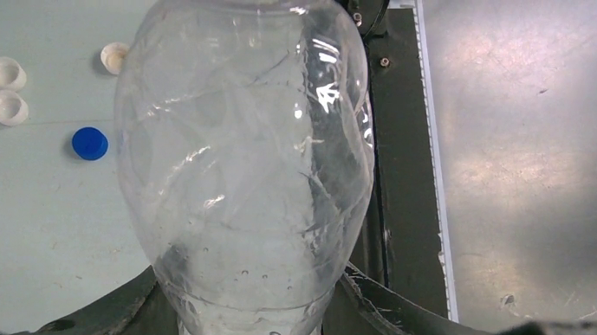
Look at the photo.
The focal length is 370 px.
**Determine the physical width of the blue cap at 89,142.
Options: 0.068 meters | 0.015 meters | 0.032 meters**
0.032 meters

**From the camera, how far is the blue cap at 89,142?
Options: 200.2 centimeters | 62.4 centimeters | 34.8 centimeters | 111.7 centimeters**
34.8 centimeters

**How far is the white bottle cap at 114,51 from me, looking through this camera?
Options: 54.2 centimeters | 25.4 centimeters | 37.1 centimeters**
37.1 centimeters

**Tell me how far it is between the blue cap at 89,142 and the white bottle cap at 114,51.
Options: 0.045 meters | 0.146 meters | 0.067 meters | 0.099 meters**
0.099 meters

